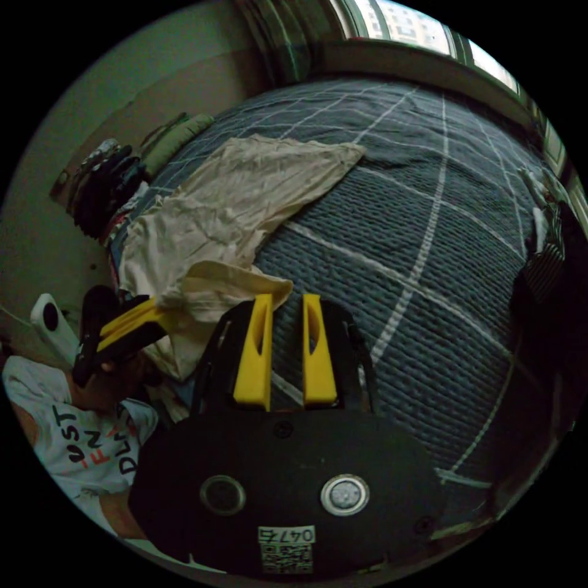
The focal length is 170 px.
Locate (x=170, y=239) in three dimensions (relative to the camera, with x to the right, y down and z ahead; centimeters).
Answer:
(-27.2, -12.6, 30.3)

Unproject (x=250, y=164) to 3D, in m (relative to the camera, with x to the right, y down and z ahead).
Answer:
(-0.105, -0.303, 0.315)

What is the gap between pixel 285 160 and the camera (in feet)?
0.944

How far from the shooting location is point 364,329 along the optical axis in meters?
0.173

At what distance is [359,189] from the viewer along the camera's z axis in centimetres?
23.9

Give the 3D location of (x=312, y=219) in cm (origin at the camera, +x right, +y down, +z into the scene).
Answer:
(2.5, -11.6, 24.0)

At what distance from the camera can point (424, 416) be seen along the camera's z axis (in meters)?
0.130

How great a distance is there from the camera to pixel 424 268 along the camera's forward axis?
0.178 m

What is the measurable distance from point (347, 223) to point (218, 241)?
20.5cm

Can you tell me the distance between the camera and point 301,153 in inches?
11.07

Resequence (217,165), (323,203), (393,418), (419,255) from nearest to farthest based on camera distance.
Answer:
(393,418) < (419,255) < (323,203) < (217,165)

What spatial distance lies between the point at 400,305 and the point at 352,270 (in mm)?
71

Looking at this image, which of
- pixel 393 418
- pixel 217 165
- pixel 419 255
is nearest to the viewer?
pixel 393 418

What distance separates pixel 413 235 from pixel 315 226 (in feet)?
0.454

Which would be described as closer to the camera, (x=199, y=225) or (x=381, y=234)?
(x=381, y=234)

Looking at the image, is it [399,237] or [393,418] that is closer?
[393,418]

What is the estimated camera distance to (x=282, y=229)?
9.72 inches

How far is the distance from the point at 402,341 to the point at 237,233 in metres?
0.272

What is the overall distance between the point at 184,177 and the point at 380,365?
0.707 meters

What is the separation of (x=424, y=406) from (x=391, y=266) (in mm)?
169

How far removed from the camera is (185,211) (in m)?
0.319

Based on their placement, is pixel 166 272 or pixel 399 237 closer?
pixel 399 237

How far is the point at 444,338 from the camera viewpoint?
149 mm
